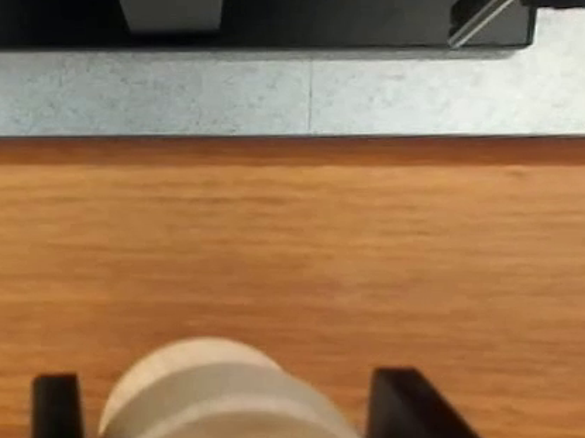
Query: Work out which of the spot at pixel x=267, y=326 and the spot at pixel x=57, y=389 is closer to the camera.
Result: the spot at pixel x=57, y=389
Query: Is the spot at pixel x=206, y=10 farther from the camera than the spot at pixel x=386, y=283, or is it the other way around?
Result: the spot at pixel x=206, y=10
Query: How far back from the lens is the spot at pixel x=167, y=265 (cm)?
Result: around 23.7 cm
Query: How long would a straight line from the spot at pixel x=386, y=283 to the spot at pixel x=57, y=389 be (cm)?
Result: around 10.0 cm
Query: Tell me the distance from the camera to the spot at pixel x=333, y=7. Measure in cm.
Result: around 97.9 cm
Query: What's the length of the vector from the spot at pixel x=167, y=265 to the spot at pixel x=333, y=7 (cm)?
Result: around 77.0 cm
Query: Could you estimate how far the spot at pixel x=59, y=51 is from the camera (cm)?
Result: around 95.8 cm
